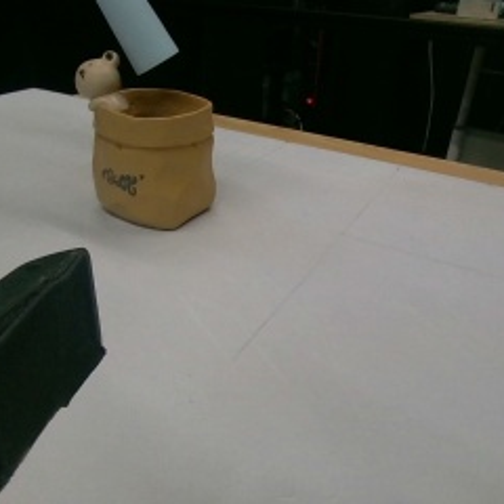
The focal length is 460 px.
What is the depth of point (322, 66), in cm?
192.8
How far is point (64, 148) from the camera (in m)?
0.44
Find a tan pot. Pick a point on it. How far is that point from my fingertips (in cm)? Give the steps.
Where the fingertips would meet: pixel (318, 278), depth ≈ 11.2 cm
Tan pot: pixel (152, 160), depth ≈ 28.2 cm
Forward = object depth - fingertip depth = 28.2 - 11.2 = 17.0 cm
Right of the fingertips ≈ -8.9 cm
Down from the fingertips ≈ -6.3 cm
Straight-line distance = sqrt(forward^2 + right^2 + down^2) = sqrt(17.0^2 + (-8.9)^2 + (-6.3)^2) = 20.2 cm
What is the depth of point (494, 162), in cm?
160.9
